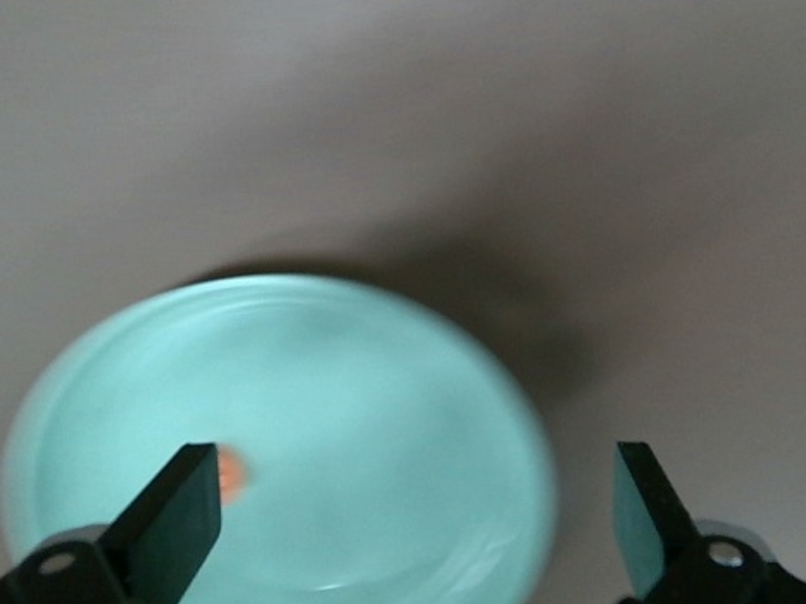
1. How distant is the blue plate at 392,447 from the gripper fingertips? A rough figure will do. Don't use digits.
four inches
